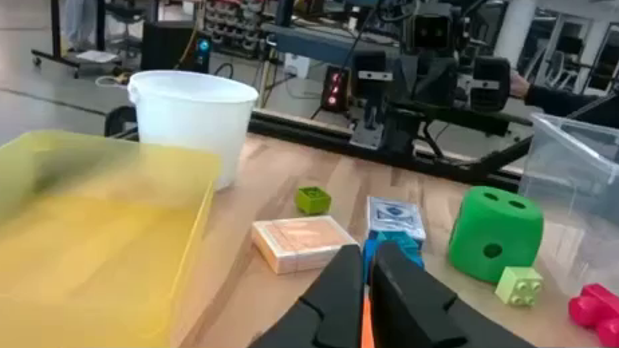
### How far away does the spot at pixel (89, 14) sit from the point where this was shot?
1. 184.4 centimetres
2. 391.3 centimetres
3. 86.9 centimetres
2. 391.3 centimetres

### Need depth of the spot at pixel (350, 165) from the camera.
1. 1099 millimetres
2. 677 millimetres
2. 677 millimetres

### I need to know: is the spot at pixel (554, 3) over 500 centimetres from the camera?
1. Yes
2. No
2. No

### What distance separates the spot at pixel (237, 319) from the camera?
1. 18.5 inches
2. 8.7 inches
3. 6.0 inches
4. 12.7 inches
4. 12.7 inches

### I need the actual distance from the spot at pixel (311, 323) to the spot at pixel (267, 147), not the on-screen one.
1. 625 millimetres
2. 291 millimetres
1. 625 millimetres

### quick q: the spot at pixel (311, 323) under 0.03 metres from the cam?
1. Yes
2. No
2. No

